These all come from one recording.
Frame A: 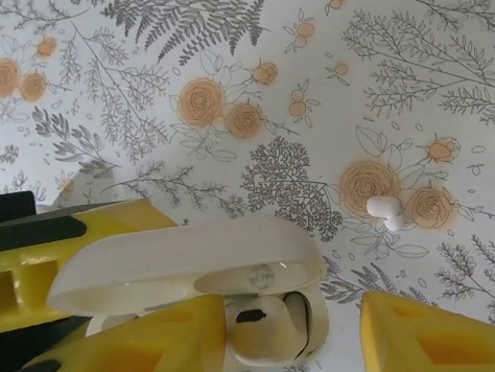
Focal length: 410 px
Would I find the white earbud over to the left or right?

Right.

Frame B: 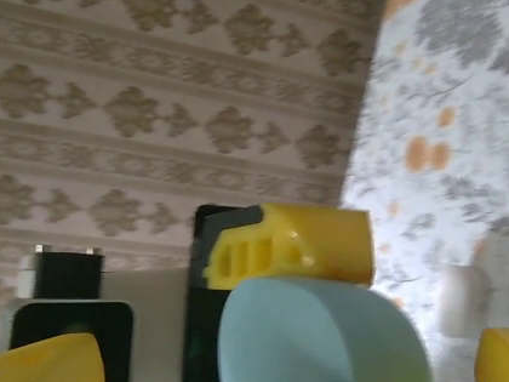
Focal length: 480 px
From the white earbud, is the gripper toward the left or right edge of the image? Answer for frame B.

Left.

